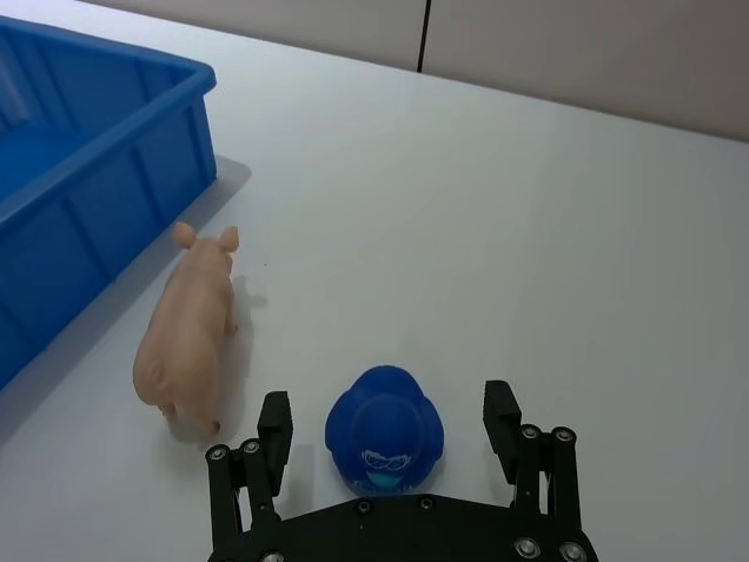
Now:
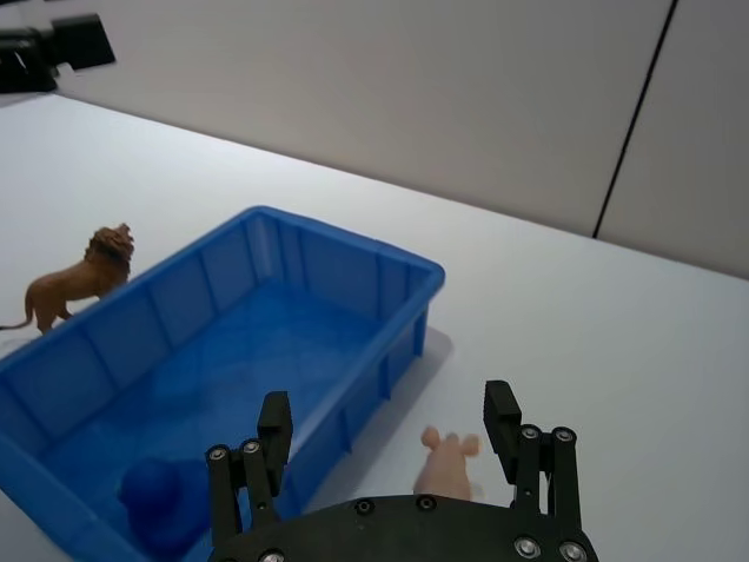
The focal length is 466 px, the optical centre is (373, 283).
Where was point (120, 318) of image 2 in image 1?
out of view
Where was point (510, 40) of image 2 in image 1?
out of view
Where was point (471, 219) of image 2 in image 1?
[287, 56]
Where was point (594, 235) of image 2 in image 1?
[418, 67]
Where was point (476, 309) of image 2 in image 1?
[283, 138]
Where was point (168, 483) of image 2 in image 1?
out of view
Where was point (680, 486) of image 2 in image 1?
[471, 271]
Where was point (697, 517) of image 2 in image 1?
[483, 294]
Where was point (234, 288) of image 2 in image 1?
out of view
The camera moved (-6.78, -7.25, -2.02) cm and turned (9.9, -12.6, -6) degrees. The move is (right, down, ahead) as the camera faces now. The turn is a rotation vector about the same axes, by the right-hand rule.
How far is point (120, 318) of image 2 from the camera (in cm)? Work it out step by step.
In image 1: out of view, so can't triangulate
Depth ≈ 30.5 cm
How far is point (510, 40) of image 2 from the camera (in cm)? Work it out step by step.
In image 1: out of view, so can't triangulate
Depth ≈ 42.6 cm
